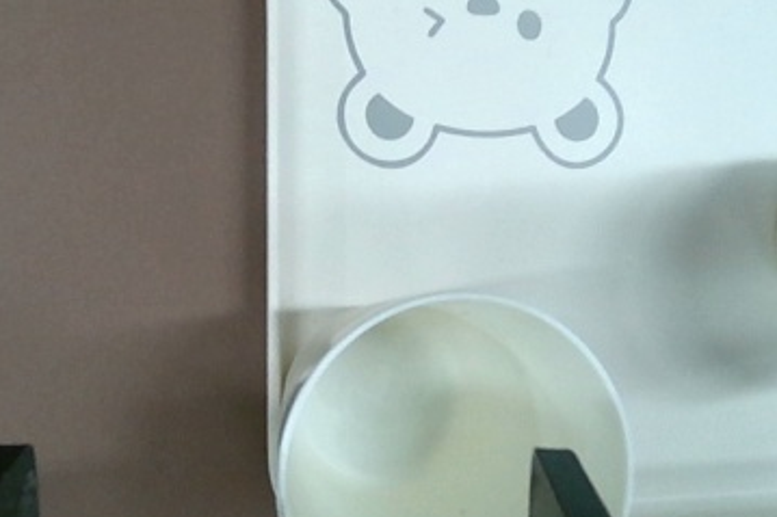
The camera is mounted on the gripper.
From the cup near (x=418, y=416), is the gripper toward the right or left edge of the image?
left
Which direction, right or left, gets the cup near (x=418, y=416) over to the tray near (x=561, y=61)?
right
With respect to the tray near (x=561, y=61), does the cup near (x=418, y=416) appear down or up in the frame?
down
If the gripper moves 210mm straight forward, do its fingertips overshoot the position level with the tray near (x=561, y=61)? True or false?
True
